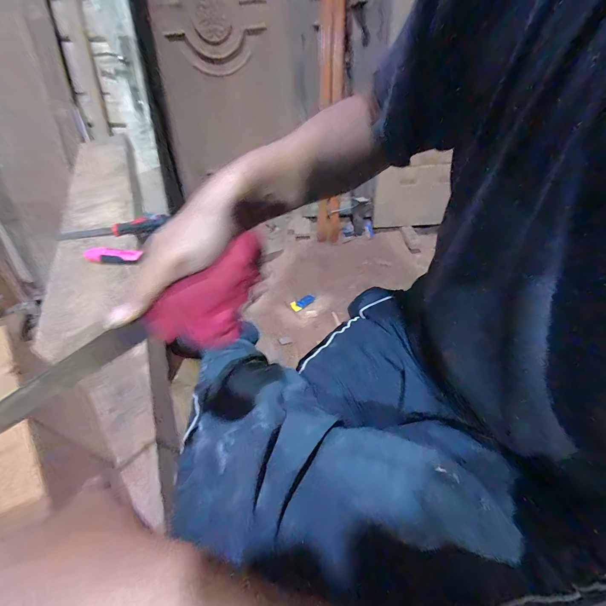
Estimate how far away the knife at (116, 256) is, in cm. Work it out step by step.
Edges: (83, 254), (141, 257)
Physical size across the view ≈ 9.7 cm
Apparent size = sqrt((141 - 83)^2 + (257 - 254)^2) = 58 px
Focal length ≈ 310 px
Distance = focal length * physical size / apparent size = 310 * 9.7 / 58 = 51.8 cm
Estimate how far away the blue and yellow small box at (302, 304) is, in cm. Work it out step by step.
Edges: (291, 308), (315, 297)
Physical size across the view ≈ 12.8 cm
Apparent size = sqrt((315 - 291)^2 + (308 - 297)^2) = 26 px
Distance = focal length * physical size / apparent size = 310 * 12.8 / 26 = 152.6 cm
